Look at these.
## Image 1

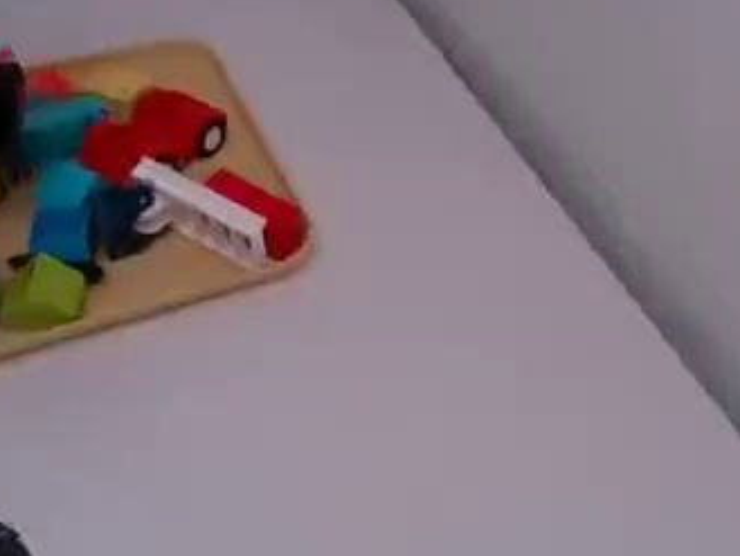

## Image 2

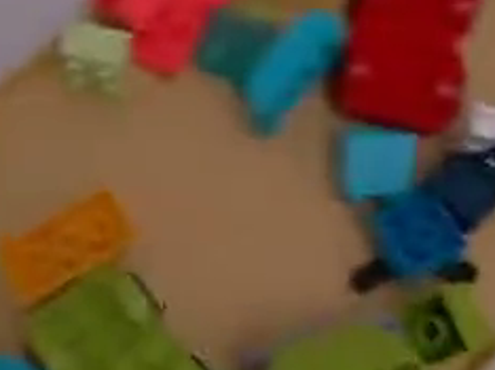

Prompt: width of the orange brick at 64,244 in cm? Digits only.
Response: 3.2

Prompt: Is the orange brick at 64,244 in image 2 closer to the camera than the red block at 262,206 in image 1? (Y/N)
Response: Y

